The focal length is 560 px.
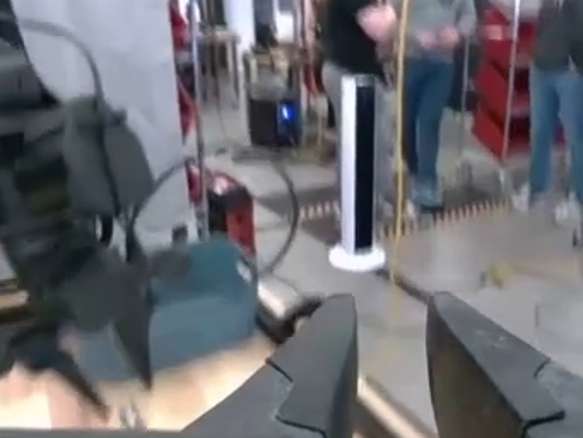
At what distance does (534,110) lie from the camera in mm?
3265

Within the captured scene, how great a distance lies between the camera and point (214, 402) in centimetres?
52.1

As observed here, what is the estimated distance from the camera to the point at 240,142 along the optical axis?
5.199 meters

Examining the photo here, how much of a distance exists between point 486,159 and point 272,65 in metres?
2.258

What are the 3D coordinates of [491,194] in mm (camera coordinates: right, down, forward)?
(1414, -175, 3807)

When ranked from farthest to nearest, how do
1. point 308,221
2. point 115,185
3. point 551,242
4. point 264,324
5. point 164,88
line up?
point 308,221, point 551,242, point 164,88, point 264,324, point 115,185

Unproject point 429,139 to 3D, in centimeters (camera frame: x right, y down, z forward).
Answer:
(91.1, -52.1, 357.1)

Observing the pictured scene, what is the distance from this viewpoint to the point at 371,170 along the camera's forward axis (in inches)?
106.69

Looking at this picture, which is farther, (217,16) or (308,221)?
(217,16)

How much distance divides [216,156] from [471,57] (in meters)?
2.232

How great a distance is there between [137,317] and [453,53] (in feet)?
11.954

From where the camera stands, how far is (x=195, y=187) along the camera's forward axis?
8.619 ft

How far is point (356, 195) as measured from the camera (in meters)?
2.726

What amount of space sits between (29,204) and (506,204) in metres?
3.668

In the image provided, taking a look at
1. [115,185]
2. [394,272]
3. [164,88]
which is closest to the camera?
[115,185]

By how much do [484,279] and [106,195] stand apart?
2.489 m

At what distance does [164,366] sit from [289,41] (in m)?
4.916

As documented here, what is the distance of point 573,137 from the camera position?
3133 mm

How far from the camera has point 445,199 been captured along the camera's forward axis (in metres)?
3.739

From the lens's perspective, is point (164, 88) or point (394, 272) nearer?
point (164, 88)

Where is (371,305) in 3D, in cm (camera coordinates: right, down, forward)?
(35.9, 38.2, 242.9)

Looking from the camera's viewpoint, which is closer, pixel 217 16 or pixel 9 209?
pixel 9 209

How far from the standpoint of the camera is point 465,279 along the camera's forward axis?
261.5cm
